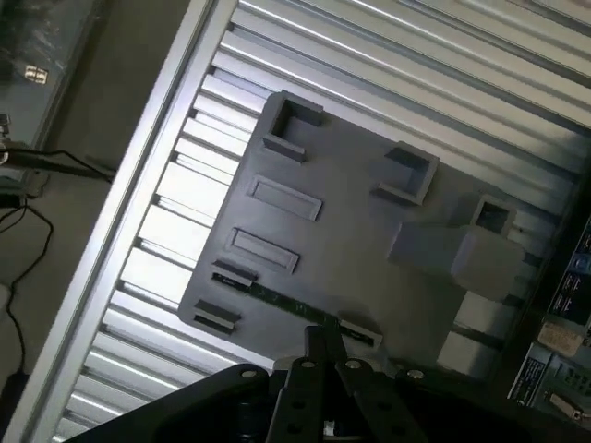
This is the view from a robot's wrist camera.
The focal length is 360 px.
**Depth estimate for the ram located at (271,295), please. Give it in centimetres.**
The camera is 28.8 cm from the ram located at (271,295).

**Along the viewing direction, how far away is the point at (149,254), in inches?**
The camera is 12.2 in from the point at (149,254).

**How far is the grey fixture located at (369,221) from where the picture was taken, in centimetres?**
It's about 30.1 cm away.

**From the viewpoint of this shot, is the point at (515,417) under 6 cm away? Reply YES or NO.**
NO

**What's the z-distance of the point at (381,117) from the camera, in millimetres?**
Roughly 309 mm.

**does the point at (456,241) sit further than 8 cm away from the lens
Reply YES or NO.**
YES

